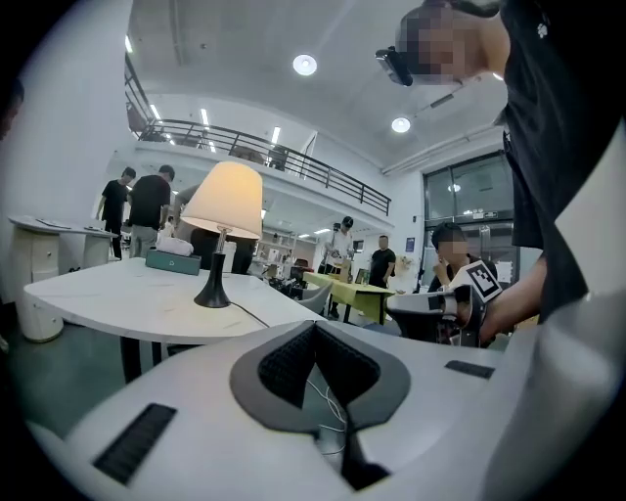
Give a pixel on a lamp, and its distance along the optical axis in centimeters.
x=223, y=201, 27 centimetres

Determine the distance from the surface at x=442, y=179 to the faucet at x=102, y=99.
I don't see the faucet anywhere in the frame.

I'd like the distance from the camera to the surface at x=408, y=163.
379 centimetres.

